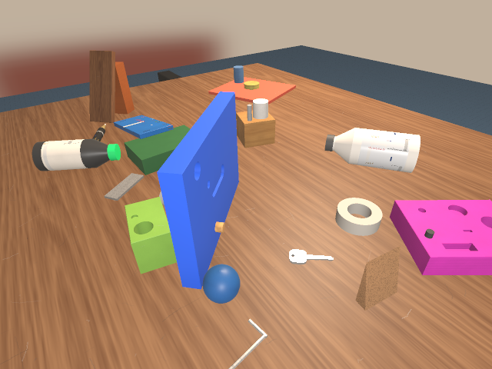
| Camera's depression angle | 34 deg |
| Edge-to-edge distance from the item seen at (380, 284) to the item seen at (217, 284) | 12.3 centimeters |
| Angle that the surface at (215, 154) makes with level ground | 90 deg |
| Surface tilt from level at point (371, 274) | 77 deg |
